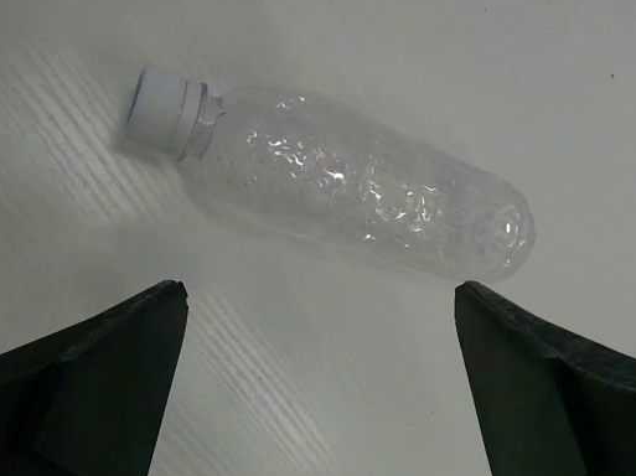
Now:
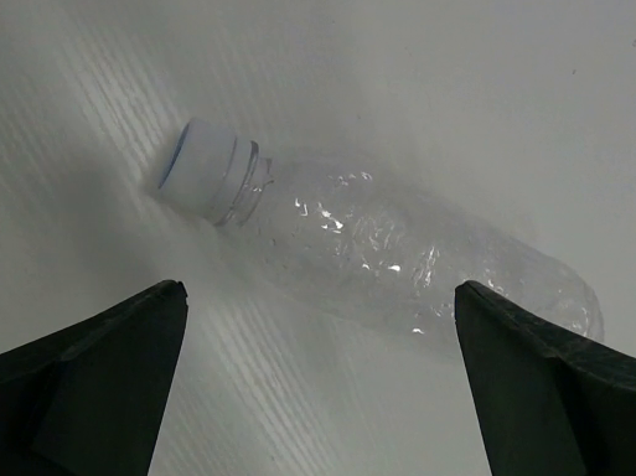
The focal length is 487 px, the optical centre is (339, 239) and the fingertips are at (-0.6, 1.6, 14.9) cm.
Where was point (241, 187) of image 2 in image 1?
[196, 121]
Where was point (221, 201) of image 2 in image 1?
[179, 135]
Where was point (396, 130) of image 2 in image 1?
[329, 70]
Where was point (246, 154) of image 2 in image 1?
[196, 93]
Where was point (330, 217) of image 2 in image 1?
[279, 143]
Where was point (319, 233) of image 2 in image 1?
[271, 157]
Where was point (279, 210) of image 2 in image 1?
[233, 139]
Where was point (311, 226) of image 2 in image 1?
[264, 151]
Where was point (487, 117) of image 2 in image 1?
[410, 53]
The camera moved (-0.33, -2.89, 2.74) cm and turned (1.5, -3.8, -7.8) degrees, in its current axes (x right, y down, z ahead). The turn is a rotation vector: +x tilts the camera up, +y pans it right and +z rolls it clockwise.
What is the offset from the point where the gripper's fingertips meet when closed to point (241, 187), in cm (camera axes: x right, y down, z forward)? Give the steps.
Same point in image 1: (196, 121)
Lens distortion: small
Corrected for the turn = (196, 121) rotated by (-1.5, 3.8, 7.8) degrees = (247, 120)
Parallax in y = 120 - 187 = -67 px
Pixels from centre = 120 - 239 = -119 px
Depth = (focal length · move down - pixels from centre · move ahead) / parallax = (487 · (-2.89) - (-119) · 2.74) / (-67) = (-1407.43 - (-326.06)) / (-67) = -1081.37 / (-67) = 16.1 cm
Right of the camera = (x - centre x) · depth / focal length = (241 - 339) · 16.1 / 487 = -3.2 cm
Down from the camera = (y - centre y) · depth / focal length = (187 - 239) · 16.1 / 487 = -1.7 cm
Offset = (right, down, depth) - fingertips = (-3.2, -1.7, 16.1) - (-0.6, 1.6, 14.9) = (-2.6, -3.3, 1.2) cm
Between the fingers? no
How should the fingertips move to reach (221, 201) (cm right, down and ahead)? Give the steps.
Same point in image 1: (179, 135)
Lens distortion: small
Corrected for the turn = (179, 135) rotated by (-1.5, 3.8, 7.8) degrees = (229, 132)
Parallax in y = 132 - 201 = -69 px
Pixels from centre = 132 - 239 = -107 px
Depth = (focal length · move down - pixels from centre · move ahead) / parallax = (487 · (-2.89) - (-107) · 2.74) / (-69) = (-1407.43 - (-293.18)) / (-69) = -1114.25 / (-69) = 16.1 cm
Right of the camera = (x - centre x) · depth / focal length = (221 - 339) · 16.1 / 487 = -3.9 cm
Down from the camera = (y - centre y) · depth / focal length = (201 - 239) · 16.1 / 487 = -1.3 cm
Offset = (right, down, depth) - fingertips = (-3.9, -1.3, 16.1) - (-0.6, 1.6, 14.9) = (-3.3, -2.9, 1.2) cm
Between the fingers? no
